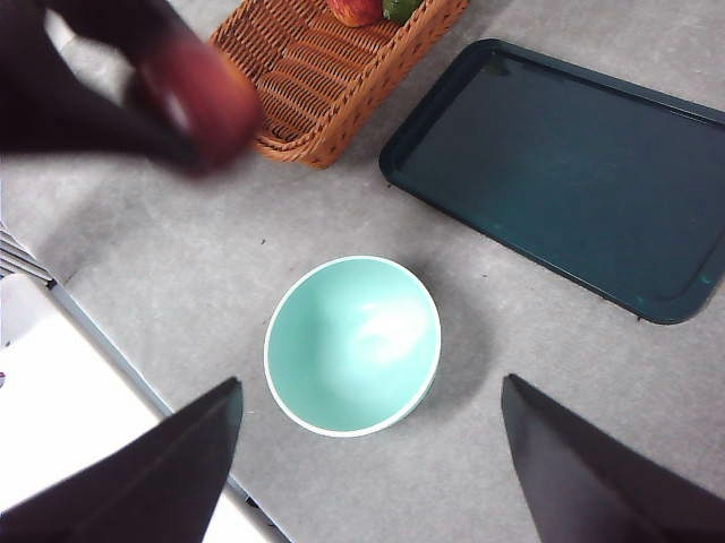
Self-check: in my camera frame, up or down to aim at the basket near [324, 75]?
Up.

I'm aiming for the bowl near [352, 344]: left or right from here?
Left.

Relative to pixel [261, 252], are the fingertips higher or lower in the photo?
Lower.

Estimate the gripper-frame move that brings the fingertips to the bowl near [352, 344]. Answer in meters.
Left 0.014 m, down 0.118 m, forward 0.232 m.

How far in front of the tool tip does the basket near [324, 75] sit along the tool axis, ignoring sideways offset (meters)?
0.438 m.

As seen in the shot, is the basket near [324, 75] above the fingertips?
Yes.

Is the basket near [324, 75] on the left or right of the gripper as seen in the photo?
Left.

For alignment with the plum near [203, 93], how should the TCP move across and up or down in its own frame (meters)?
Left 0.058 m, up 0.065 m.

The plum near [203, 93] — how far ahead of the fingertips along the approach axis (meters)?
0.082 m.

